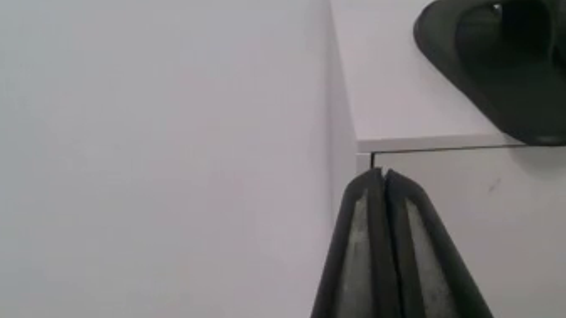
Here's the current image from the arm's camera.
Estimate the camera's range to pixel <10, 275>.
68.9 cm.
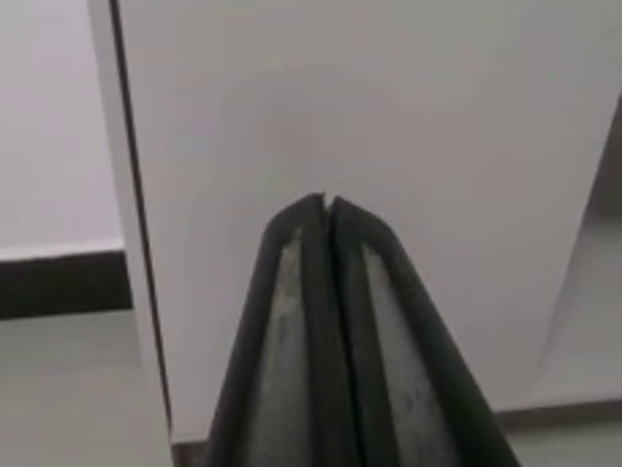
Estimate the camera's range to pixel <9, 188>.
63.8 cm.
